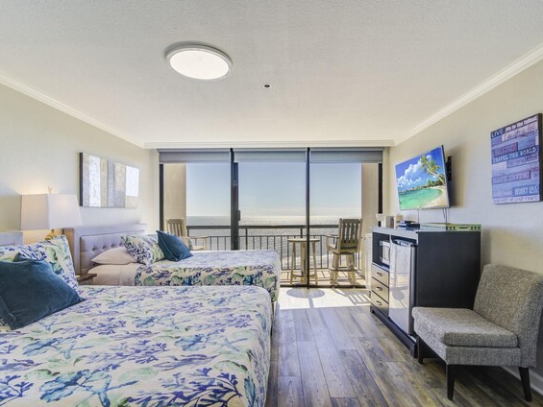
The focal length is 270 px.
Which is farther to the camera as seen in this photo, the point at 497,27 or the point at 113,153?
the point at 113,153

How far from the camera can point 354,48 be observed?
1.84 meters

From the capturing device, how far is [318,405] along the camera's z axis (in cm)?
178

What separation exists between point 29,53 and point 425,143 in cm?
405

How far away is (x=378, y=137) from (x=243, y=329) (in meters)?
3.85

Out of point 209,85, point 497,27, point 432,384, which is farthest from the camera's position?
point 209,85

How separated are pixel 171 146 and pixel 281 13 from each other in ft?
11.9

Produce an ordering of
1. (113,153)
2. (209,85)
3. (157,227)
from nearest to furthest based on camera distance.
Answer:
(209,85), (113,153), (157,227)

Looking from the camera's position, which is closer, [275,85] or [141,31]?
[141,31]

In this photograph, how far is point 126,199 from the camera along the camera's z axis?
4.09 m

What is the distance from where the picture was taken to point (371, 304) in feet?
11.5

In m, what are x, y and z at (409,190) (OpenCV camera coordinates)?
(1.77, -0.17, 3.48)

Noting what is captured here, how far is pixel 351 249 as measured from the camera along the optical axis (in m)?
4.61

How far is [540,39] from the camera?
177 centimetres

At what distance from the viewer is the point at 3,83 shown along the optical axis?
228 cm

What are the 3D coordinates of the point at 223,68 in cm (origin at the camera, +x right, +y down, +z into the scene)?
(-36, -102, 208)

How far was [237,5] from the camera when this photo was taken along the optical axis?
4.83 ft

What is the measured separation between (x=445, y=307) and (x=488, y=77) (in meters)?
1.99

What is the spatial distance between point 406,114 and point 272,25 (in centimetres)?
223

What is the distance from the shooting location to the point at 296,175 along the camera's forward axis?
491 cm

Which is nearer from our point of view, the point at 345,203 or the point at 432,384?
the point at 432,384

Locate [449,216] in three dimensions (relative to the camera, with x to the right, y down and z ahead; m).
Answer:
(1.95, 0.14, 2.98)

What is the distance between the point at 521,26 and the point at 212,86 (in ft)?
7.18
